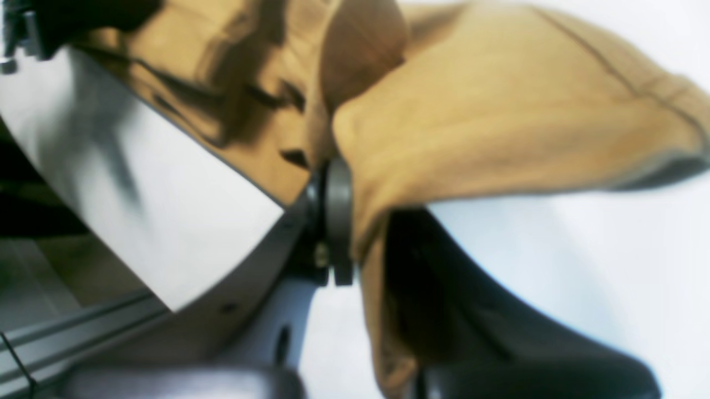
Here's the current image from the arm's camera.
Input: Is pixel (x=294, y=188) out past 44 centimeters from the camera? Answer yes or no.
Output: No.
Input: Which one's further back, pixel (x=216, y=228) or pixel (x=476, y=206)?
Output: pixel (x=216, y=228)
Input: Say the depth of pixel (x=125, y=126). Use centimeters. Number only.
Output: 24.7
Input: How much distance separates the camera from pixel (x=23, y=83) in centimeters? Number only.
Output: 27.2
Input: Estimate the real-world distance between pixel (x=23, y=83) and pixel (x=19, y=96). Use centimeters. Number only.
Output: 1.3
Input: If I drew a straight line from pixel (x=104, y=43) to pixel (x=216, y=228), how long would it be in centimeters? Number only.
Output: 15.6
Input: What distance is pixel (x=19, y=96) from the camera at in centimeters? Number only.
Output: 27.4
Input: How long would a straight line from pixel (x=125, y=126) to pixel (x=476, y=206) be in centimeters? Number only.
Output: 27.7
